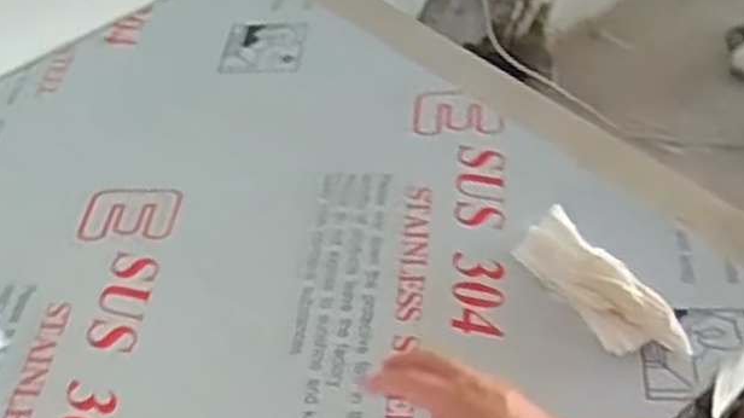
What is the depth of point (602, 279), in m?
0.746
